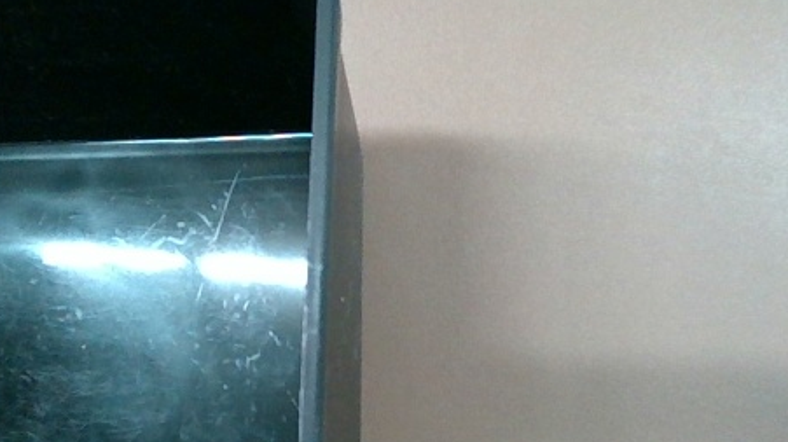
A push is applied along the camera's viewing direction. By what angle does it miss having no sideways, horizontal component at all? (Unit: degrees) 3 degrees
